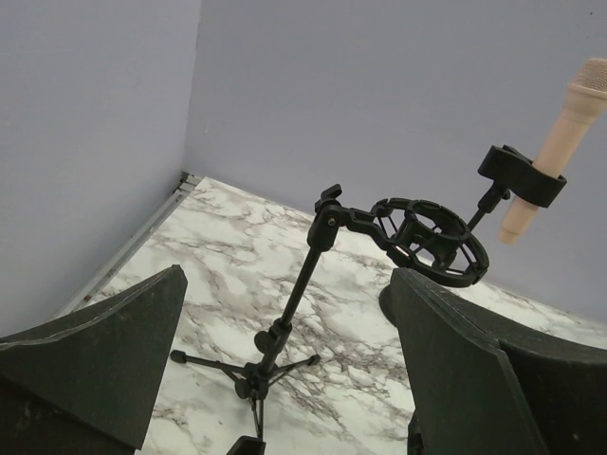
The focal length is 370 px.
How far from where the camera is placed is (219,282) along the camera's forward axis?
0.584 meters

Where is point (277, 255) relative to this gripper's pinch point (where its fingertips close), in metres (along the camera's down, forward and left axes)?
(0.024, 0.524, 0.045)

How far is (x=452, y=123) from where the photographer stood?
2.138 feet

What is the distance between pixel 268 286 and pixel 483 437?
1.783ft

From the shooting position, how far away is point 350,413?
0.484 meters

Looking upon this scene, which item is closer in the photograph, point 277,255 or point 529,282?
point 277,255

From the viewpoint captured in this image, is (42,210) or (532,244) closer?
(42,210)

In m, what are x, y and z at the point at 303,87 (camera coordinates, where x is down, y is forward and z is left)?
(-0.259, 0.664, 0.005)

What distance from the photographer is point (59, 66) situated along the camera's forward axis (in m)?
0.364

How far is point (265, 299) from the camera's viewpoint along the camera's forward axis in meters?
0.587

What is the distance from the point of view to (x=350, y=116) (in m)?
0.677

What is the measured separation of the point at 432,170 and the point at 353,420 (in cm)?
46.5

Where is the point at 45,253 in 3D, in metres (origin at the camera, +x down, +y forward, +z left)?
(0.026, 0.438, 0.311)

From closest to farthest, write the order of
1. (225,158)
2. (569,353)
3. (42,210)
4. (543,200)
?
(569,353) < (42,210) < (543,200) < (225,158)

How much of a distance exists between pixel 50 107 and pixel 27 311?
245 millimetres

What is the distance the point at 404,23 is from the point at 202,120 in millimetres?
406

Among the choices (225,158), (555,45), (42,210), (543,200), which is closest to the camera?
(42,210)

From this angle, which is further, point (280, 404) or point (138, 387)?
point (280, 404)

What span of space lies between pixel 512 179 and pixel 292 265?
1.212ft

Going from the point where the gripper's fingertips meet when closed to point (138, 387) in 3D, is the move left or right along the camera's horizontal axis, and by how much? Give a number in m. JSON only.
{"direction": "left", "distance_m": 0.043}

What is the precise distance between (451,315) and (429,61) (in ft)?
2.006

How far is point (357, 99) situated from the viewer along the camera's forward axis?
658 mm

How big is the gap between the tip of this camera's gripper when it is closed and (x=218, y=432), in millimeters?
352

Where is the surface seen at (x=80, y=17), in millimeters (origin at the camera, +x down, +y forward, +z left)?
(-217, 371, 228)

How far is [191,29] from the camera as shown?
612 millimetres

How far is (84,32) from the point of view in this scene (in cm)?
38.3

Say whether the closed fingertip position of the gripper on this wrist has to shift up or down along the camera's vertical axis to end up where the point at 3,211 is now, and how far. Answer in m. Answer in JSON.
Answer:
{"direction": "up", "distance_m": 0.038}
